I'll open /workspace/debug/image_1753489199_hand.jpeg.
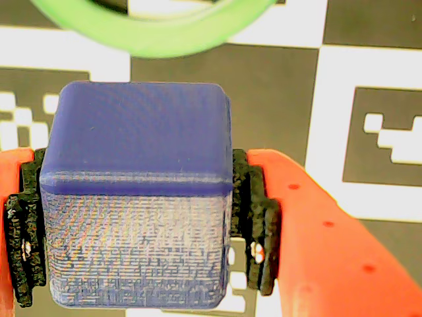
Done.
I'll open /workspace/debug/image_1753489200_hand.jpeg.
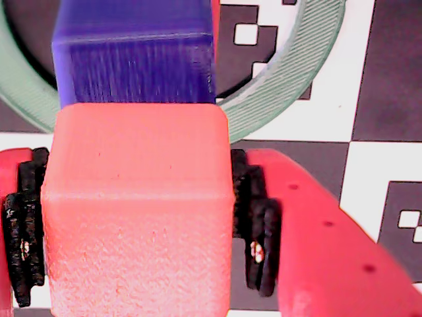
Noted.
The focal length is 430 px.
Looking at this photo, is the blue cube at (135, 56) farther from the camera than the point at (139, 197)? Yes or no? Yes
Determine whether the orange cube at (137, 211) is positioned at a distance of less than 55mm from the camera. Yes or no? No
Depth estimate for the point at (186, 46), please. About 117mm.
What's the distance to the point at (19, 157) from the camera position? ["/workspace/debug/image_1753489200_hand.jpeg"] Depth: 116mm.
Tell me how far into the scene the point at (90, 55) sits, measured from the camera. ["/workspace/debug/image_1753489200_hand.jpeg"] Its depth is about 117mm.
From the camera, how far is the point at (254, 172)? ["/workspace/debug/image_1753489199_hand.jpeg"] Estimated at 120mm.
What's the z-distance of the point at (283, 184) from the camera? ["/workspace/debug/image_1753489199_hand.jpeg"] About 114mm.
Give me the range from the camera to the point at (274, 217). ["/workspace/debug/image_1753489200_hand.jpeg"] The depth is 100mm.
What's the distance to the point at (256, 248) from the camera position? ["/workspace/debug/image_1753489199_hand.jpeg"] Approximately 106mm.
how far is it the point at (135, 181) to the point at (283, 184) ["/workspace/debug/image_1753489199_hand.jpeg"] Straight line: 38mm.
